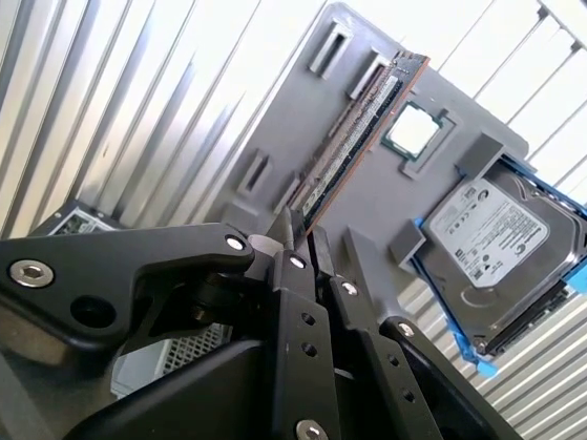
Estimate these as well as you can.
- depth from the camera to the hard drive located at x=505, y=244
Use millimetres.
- It's about 281 millimetres away.
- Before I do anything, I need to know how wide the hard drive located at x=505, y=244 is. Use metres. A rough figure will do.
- Approximately 0.10 metres.
